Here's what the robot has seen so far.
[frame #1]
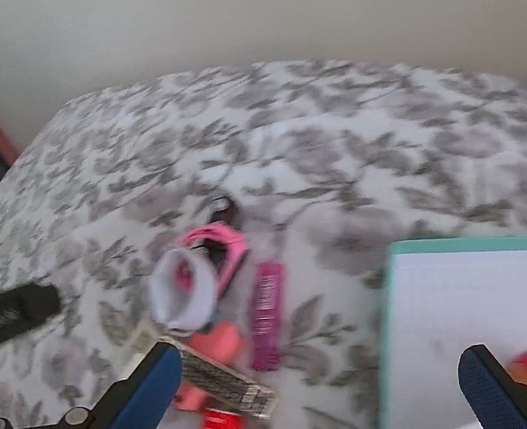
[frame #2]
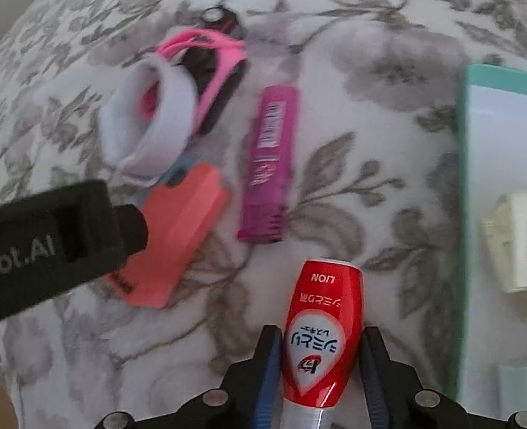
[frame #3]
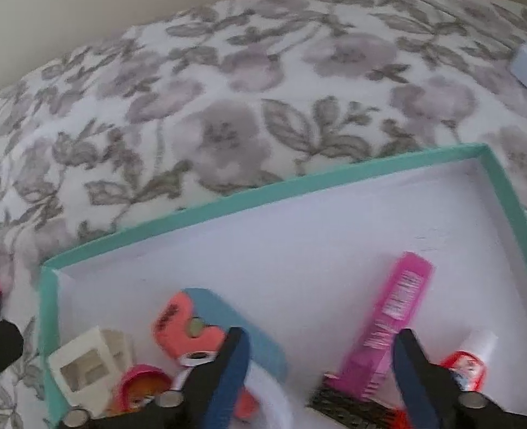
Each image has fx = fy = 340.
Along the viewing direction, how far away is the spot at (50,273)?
19.1 cm.
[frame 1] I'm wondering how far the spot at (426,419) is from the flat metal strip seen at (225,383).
12.4 cm.
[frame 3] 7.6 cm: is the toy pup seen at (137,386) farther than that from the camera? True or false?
True.
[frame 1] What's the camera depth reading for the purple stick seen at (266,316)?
22.1 cm.
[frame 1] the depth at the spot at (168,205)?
33.2 cm.
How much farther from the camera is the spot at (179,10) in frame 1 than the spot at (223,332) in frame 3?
33.0 cm.
